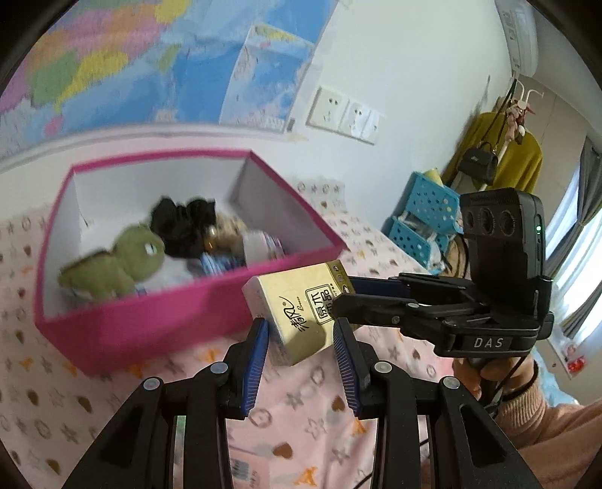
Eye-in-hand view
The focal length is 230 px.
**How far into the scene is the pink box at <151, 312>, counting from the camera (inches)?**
5.2 inches

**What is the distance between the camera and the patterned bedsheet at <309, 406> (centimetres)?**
20.1 centimetres

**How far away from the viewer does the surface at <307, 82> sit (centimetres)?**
32.7 centimetres

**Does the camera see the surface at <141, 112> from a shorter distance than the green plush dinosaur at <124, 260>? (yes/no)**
no

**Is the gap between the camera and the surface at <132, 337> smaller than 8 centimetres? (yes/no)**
no

